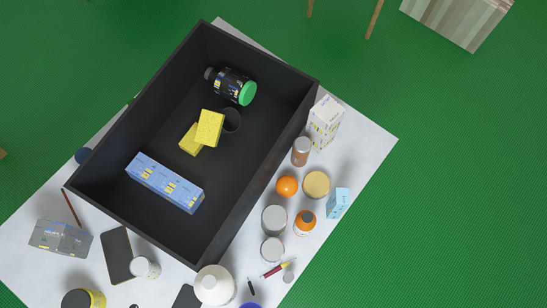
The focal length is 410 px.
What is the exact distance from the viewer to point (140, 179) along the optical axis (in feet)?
3.90

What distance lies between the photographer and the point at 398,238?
2.06 metres

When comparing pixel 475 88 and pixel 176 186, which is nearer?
pixel 176 186

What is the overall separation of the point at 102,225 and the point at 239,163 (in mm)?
439

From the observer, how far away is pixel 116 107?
2.27 metres

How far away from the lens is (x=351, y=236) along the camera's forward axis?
80.91 inches

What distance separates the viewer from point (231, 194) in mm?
1249

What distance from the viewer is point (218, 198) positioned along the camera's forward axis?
1.24m

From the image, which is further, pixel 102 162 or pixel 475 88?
pixel 475 88

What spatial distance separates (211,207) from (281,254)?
28.0 cm

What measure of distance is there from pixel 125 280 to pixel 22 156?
1.39 m

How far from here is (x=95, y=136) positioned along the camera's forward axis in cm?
130.6

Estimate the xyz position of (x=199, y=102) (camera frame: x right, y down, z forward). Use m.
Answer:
(-0.242, -0.167, 1.356)

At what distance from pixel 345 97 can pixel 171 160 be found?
1.32 meters

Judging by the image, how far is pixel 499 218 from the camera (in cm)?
210.9

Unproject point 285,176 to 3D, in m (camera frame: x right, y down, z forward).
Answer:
(0.035, 0.066, 1.218)

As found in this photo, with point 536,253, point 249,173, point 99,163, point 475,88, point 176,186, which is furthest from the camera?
point 475,88
